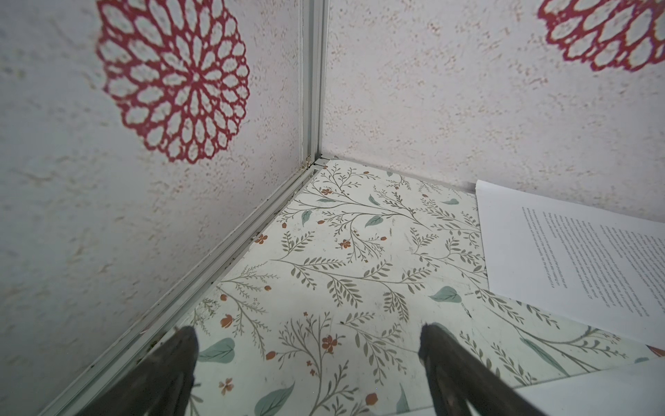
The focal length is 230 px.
Does point (x=539, y=40) or point (x=255, y=306) sit farther from the camera? Answer in JSON.
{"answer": "point (x=539, y=40)"}

Which is more close to camera, point (x=498, y=266) or point (x=259, y=370)? Answer in JSON.
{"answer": "point (x=259, y=370)"}

Which is nearer to the camera, would you say: point (x=506, y=283) or point (x=514, y=237)? Answer in JSON.
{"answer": "point (x=506, y=283)"}

Give me the range from the camera to point (x=298, y=367). (Unit: cm) No need to be exact. Answer in JSON.
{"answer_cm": 19}

Tell me how far it is between point (x=514, y=237) and point (x=255, y=306). (Unit: cm) No need to be exact. Answer in JSON.
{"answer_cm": 33}

Judging from the image, how far is point (x=259, y=370) from point (x=298, y=367)? (Unit: cm) No need to be exact. Answer in JSON.
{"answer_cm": 3}

